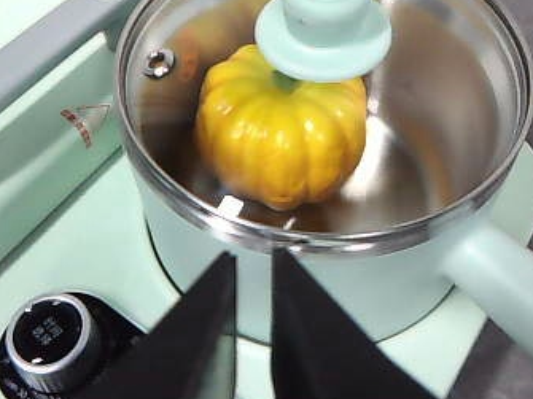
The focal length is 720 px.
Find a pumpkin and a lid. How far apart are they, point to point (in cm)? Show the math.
Pumpkin: at (279, 137), depth ≈ 30.4 cm
Lid: at (452, 96), depth ≈ 30.8 cm
Gap across the image ≈ 7.6 cm
Depth gap = 30.8 - 30.4 = 0.4 cm
Total distance = √(gap across the image² + depth gap²) = √(7.6² + 0.4²) = 7.6 cm
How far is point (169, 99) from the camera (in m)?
0.308
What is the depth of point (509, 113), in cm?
26.4
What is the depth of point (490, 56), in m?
0.278
